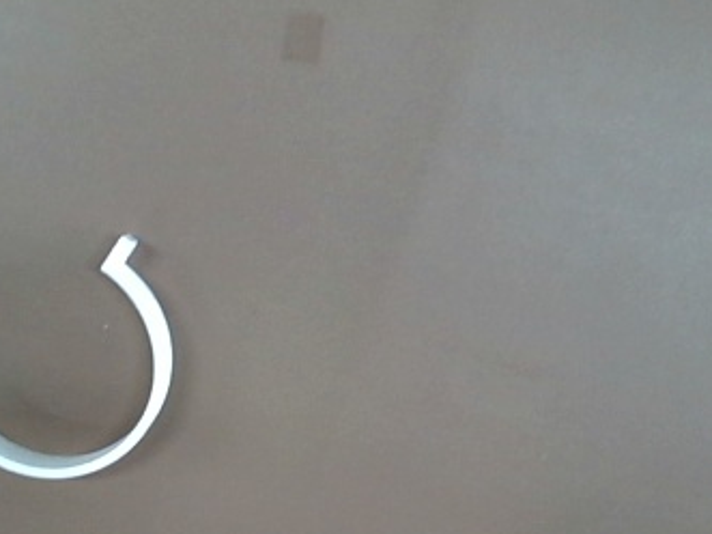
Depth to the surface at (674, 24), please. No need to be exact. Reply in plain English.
Approximately 55 centimetres.
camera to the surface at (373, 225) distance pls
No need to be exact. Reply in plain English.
Estimated at 55 centimetres.
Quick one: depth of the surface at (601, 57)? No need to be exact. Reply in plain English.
55 centimetres.
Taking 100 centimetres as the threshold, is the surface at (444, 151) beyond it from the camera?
nope
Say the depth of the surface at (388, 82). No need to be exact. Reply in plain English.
It's 55 centimetres away.
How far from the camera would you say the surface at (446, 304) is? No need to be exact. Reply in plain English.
Around 56 centimetres.
